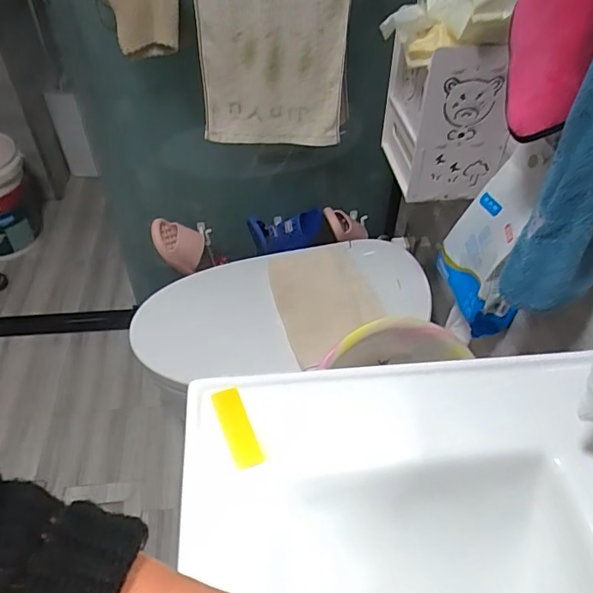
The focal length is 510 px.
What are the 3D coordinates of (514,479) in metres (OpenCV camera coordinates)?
(0.214, 0.180, 0.504)

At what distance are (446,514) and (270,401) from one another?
206 millimetres

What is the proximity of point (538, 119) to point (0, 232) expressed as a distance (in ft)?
6.20

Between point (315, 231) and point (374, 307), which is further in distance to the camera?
point (315, 231)

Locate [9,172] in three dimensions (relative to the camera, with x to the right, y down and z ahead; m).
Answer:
(-1.000, -0.432, 1.787)

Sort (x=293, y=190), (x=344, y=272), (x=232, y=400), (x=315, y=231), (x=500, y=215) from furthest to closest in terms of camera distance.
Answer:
(x=293, y=190) > (x=315, y=231) > (x=344, y=272) > (x=500, y=215) > (x=232, y=400)

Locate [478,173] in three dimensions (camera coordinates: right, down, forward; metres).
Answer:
(0.307, -0.208, 0.868)

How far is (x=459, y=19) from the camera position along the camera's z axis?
73.5 centimetres

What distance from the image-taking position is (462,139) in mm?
827

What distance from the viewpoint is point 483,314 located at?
831 millimetres

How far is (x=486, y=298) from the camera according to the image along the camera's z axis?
79.1 centimetres

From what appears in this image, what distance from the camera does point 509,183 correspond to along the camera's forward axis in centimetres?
79.1

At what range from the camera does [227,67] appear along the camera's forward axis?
1.10 m

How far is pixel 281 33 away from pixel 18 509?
3.361 feet

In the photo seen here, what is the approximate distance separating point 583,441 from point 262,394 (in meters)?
0.33

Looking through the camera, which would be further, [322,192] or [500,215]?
[322,192]

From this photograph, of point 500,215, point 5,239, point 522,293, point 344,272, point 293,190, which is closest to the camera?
point 522,293

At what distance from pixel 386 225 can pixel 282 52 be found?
0.55m

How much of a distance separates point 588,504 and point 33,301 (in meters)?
1.92

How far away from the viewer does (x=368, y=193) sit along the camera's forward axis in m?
1.70

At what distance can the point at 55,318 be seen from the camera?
1702 mm

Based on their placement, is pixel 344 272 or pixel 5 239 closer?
pixel 344 272

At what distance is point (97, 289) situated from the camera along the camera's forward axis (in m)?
1.86
